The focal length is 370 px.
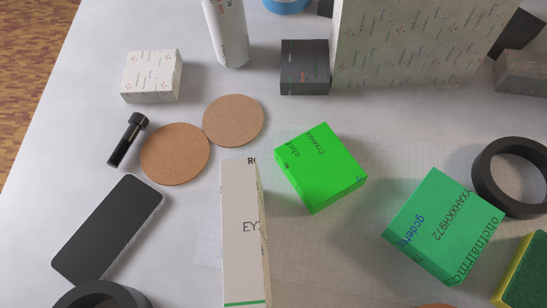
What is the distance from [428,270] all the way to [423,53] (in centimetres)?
26.5

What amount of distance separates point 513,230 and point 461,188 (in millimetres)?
85

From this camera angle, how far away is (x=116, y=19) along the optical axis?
621 millimetres

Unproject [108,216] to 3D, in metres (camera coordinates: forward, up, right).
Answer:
(0.455, -0.078, -0.204)

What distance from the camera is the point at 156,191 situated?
0.466 metres

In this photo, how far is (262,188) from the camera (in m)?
0.468

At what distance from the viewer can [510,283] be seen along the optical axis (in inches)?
14.73

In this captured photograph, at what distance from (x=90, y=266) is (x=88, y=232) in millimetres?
41

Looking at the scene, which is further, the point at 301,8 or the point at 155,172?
the point at 301,8

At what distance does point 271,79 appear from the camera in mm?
546

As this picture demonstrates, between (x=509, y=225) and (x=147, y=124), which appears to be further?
(x=147, y=124)

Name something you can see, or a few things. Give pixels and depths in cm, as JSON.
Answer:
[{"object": "coaster", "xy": [232, 120], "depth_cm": 51.2}, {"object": "box", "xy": [152, 76], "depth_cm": 52.6}, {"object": "block", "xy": [325, 8], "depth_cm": 58.0}]

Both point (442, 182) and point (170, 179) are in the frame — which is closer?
point (442, 182)

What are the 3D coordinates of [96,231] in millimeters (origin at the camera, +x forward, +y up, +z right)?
(447, -94, -217)

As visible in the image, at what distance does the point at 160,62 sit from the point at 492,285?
512 mm

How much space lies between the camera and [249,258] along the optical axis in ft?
1.101

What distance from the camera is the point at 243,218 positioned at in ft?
1.157

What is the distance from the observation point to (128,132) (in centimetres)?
49.4
